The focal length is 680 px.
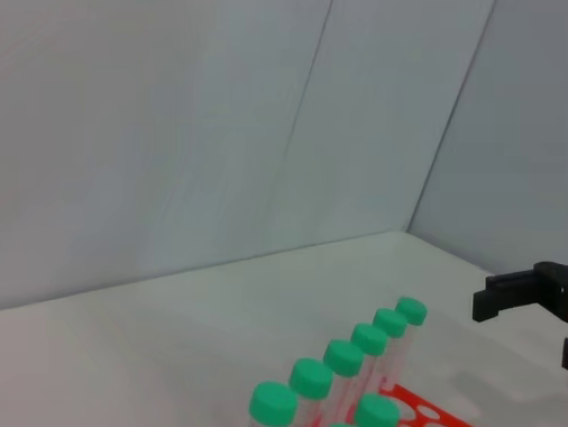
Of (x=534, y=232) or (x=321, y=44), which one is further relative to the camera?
(x=534, y=232)

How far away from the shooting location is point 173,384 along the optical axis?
1.658 feet

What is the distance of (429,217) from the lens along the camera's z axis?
3.484 ft

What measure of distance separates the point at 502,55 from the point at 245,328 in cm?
58.8

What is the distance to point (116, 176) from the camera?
56.1 cm

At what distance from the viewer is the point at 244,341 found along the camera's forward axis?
59.9cm

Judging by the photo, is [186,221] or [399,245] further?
[399,245]

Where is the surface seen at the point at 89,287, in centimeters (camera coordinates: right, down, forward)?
(-16.9, 6.4, 59.2)

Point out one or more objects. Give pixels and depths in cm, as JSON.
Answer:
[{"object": "tubes", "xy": [411, 314], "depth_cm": 44.3}]

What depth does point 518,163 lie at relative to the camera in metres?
0.975

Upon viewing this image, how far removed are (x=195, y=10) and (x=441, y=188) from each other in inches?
23.48

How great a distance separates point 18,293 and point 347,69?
41.9cm

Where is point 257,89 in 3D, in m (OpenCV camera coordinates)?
(-0.025, -0.119, 0.653)

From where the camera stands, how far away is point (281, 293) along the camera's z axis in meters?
0.715

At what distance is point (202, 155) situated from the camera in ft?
2.073

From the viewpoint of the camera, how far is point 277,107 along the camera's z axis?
2.261ft

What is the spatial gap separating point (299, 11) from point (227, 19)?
0.320 ft

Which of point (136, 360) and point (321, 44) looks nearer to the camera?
point (136, 360)
